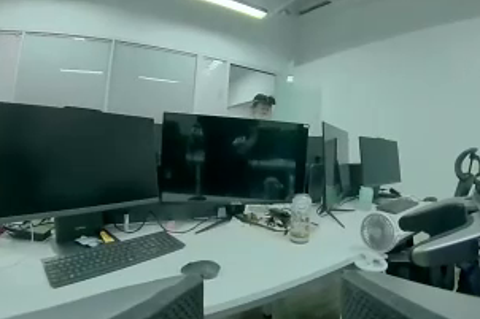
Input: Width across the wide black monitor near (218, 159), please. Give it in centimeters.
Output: 34.5 centimeters.
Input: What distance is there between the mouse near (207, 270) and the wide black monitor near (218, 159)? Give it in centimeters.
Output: 46.7 centimeters.
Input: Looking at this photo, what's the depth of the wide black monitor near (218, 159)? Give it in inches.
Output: 37.6 inches.
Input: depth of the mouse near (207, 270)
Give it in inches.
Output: 23.6 inches.
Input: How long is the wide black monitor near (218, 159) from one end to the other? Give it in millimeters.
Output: 607 millimeters.
